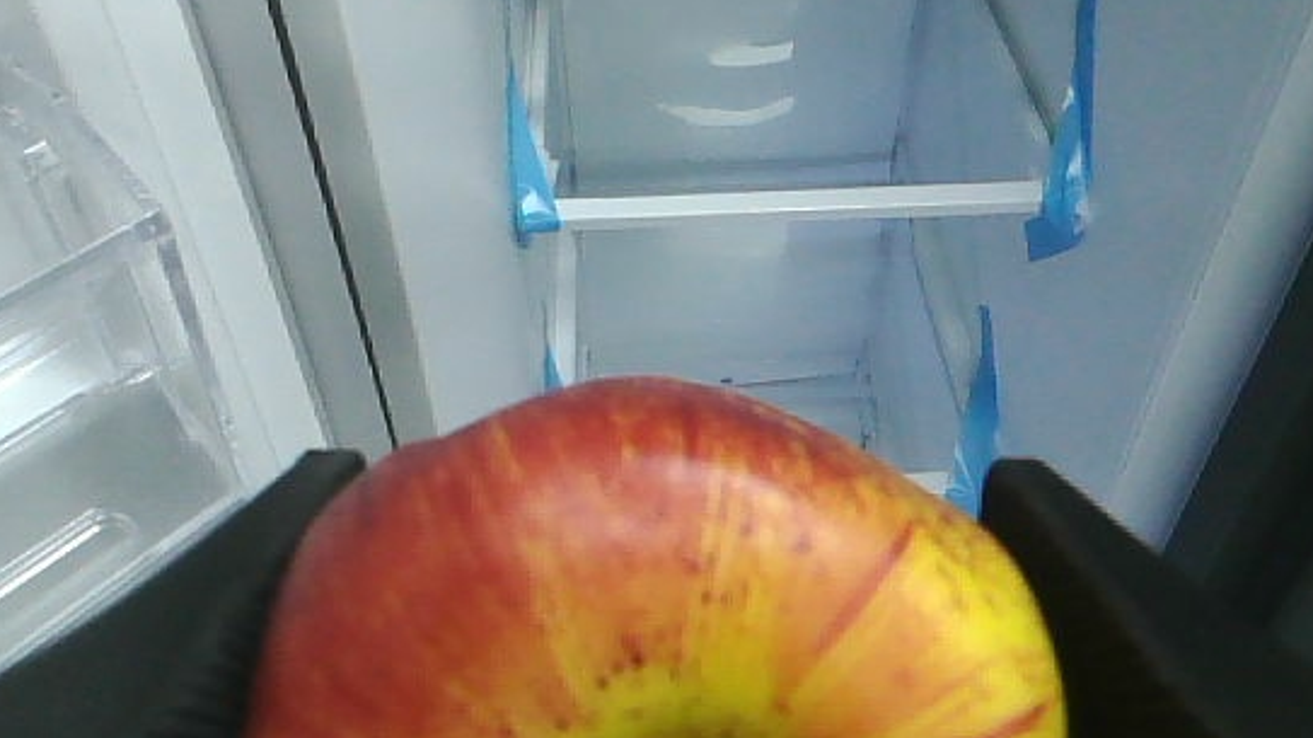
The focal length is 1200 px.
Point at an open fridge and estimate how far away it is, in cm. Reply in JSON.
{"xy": [755, 64], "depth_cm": 105.2}
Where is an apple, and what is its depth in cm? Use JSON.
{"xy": [661, 630], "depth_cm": 7.6}
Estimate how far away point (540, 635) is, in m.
0.076
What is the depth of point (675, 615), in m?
0.076
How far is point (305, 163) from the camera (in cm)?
35.0
